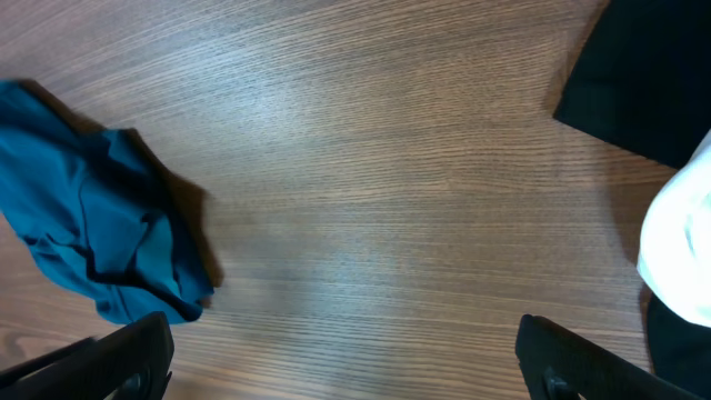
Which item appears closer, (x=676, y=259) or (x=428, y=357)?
(x=676, y=259)

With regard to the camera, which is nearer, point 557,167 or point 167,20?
point 557,167

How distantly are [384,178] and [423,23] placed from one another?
0.378 feet

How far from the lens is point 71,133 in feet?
1.267

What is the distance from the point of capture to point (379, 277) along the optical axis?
0.330 m

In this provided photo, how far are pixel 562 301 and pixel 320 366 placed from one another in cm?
25.8

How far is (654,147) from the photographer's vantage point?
0.218 m

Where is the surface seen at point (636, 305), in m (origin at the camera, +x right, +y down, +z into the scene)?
(0.208, 0.078, 0.262)

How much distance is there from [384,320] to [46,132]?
16.05 inches

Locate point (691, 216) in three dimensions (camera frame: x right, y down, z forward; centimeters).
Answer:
(18.7, 0.9, 19.6)

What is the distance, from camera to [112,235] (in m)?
0.358

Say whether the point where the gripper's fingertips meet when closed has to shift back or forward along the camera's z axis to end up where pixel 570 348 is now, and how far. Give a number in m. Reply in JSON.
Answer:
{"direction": "back", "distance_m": 0.020}

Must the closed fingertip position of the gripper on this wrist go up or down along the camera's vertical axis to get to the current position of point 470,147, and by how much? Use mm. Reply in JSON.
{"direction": "up", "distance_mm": 72}

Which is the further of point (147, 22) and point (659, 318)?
point (147, 22)

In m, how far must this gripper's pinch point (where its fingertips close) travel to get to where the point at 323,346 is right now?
0.320

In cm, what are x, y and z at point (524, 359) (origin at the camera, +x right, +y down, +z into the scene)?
(4.5, 4.2, 9.3)

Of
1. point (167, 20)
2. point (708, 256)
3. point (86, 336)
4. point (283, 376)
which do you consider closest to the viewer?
point (708, 256)

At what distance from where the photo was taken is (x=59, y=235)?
0.397 metres

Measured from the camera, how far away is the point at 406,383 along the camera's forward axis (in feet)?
1.209

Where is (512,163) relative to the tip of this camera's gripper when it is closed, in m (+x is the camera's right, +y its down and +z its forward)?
(0.114, -0.060, 0.160)

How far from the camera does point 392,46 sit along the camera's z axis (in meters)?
0.253

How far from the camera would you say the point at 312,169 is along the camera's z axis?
0.312 metres

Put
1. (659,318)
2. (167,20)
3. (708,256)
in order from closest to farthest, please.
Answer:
1. (708,256)
2. (659,318)
3. (167,20)

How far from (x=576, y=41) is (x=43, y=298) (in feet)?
2.490

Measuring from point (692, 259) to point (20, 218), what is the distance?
24.43 inches

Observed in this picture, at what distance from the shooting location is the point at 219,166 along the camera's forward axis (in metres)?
0.345

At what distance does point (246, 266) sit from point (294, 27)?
241 millimetres
